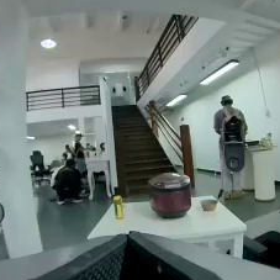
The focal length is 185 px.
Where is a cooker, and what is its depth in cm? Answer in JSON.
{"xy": [169, 194], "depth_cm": 98.5}
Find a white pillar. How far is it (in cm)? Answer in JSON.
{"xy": [11, 143], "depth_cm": 132.0}
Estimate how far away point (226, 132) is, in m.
2.70
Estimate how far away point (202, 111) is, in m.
5.03
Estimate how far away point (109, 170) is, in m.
3.55
